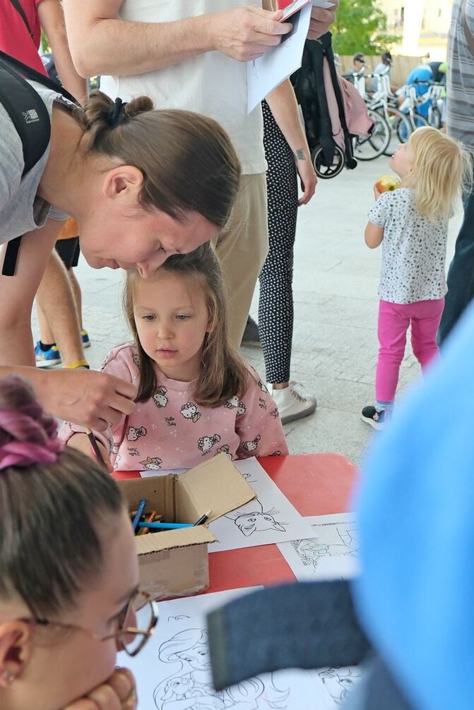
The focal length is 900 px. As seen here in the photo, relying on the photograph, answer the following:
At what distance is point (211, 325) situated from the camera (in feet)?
6.33

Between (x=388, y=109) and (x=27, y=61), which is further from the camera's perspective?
(x=388, y=109)

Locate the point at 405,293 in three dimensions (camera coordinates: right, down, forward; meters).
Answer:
(0.54, -0.20, 2.96)

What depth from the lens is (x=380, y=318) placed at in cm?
306

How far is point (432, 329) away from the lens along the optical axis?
314cm

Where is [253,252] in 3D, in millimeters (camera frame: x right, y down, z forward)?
(46, -285, 2509)

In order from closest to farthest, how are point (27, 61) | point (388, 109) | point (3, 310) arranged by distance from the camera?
point (3, 310)
point (27, 61)
point (388, 109)

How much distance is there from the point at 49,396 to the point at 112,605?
1.87 feet

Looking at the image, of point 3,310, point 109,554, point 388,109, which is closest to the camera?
point 109,554

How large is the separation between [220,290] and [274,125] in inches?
48.2

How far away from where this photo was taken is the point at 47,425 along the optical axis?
2.88ft

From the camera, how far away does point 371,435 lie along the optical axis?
10.3 ft

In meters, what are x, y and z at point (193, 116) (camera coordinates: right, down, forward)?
(-0.07, -0.39, 1.46)

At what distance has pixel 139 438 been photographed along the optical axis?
1.88 metres

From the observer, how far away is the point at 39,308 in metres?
3.34

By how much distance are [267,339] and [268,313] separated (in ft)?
0.31

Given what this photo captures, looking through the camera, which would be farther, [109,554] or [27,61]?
[27,61]

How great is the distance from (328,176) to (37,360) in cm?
144

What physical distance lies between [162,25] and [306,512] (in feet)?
3.81

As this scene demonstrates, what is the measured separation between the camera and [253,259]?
8.26 ft

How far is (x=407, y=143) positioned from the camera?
3.02 meters

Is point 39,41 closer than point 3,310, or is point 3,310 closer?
point 3,310

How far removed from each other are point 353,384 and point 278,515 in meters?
2.08
